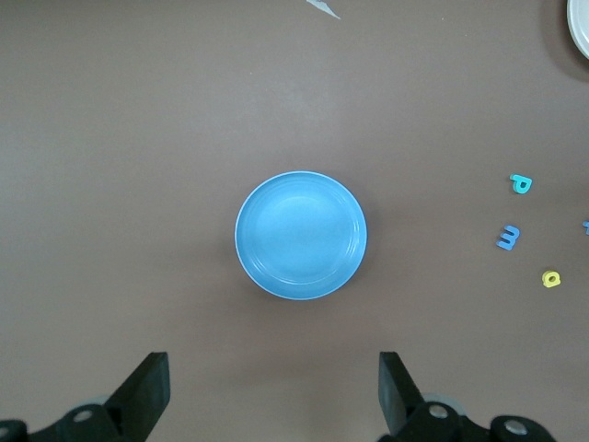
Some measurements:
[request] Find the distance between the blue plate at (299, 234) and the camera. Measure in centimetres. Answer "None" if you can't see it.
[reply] 55.3
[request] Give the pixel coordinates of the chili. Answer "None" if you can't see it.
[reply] None
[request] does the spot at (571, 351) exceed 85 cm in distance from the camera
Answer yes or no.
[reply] no
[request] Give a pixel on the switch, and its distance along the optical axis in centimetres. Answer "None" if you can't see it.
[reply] None
